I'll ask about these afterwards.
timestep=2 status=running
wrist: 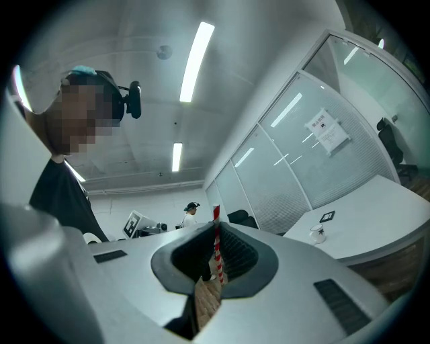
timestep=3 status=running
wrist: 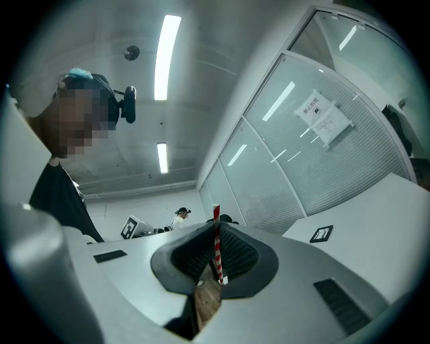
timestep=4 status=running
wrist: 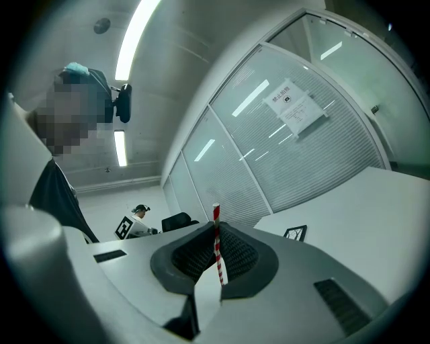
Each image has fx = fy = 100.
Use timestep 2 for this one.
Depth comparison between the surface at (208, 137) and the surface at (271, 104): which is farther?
surface at (208, 137)

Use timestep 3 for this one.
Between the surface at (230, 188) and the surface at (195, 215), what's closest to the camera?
surface at (230, 188)

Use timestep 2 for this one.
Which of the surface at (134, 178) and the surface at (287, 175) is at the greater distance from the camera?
surface at (134, 178)

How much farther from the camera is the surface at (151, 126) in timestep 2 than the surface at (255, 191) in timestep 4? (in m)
1.35

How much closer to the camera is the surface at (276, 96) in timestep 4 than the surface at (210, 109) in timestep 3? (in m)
1.70

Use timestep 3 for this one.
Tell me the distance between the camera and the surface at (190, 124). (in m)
2.65

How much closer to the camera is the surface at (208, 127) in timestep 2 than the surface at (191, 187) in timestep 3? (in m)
1.19

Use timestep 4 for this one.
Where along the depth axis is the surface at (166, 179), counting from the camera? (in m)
2.95

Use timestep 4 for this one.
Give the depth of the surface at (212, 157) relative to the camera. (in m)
1.42

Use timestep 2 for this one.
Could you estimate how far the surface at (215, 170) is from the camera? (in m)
3.17

